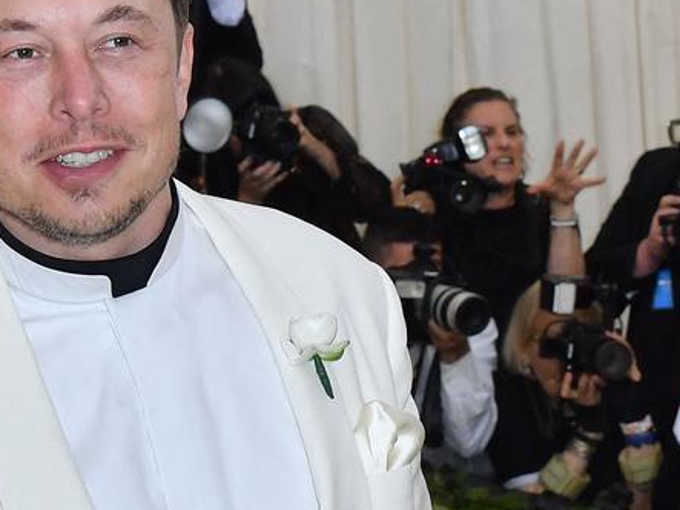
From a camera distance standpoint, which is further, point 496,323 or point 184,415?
point 496,323

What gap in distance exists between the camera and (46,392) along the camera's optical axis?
2050mm

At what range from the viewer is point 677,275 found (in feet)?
18.0

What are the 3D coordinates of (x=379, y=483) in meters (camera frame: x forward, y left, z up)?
(2.11, -0.04, -0.23)

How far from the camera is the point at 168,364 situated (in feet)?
7.05

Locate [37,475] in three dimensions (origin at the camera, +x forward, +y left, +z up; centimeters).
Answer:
(200, 28, -21)

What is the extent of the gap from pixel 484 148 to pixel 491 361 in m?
0.65

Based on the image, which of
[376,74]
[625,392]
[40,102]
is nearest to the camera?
[40,102]

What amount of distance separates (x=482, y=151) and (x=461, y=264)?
0.33 m

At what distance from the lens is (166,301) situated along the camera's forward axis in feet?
7.20

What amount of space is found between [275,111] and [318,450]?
3.36 meters

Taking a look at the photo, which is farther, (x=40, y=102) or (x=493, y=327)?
(x=493, y=327)

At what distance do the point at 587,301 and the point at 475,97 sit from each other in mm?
921

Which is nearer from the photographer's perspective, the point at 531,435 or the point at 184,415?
the point at 184,415

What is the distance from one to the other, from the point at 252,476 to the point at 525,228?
3.73 metres

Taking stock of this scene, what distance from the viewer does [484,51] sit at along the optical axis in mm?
9076

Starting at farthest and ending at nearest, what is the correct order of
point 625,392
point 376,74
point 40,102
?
point 376,74, point 625,392, point 40,102

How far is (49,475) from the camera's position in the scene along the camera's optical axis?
2.00 meters

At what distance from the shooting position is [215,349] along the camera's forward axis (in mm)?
2183

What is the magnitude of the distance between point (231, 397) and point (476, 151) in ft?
11.4

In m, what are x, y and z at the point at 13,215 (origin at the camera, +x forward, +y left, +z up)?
(2.12, 0.32, 0.04)

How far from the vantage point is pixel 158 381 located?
214 centimetres

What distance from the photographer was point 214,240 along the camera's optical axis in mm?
2271
